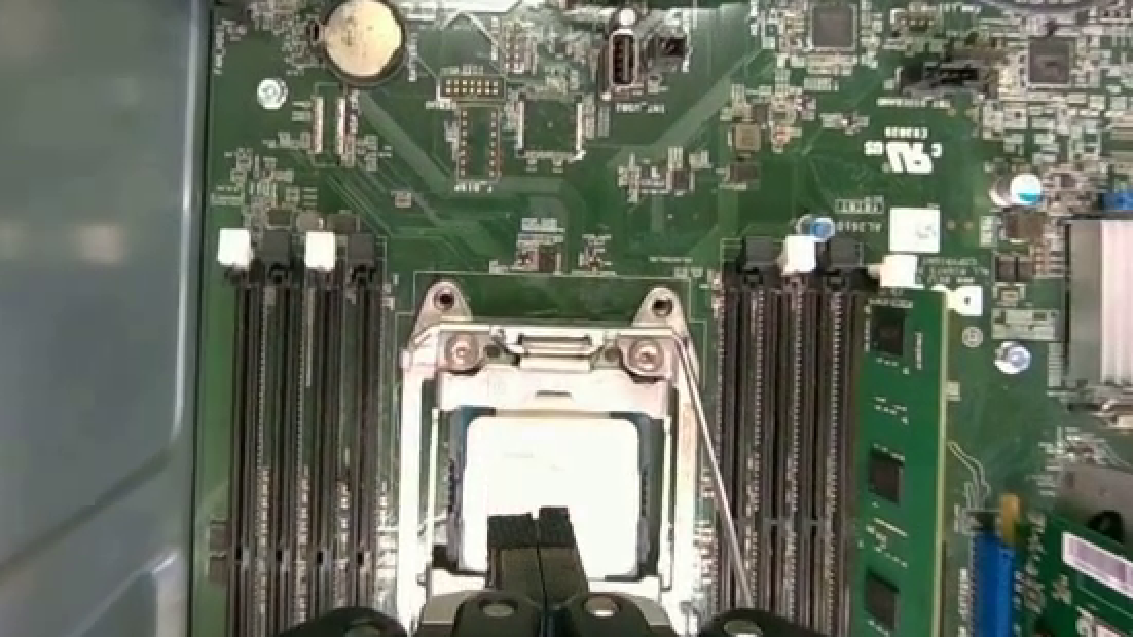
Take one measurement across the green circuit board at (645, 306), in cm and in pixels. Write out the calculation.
Real span ~ 22.3 cm
Endpoints: (202, 296), (1059, 317)
Span in the image = sqrt((1059 - 202)**2 + (317 - 296)**2) = 857 px
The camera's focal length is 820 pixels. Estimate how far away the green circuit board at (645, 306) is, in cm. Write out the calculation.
Depth = focal length * real span / span in the image = 820 * 22.3 / 857 = 21.3 cm
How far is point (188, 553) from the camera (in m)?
0.21
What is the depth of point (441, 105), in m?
0.21
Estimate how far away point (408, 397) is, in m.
0.21
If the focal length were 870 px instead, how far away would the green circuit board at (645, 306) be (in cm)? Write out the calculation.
Depth = focal length * real span / span in the image = 870 * 22.3 / 857 = 22.6 cm
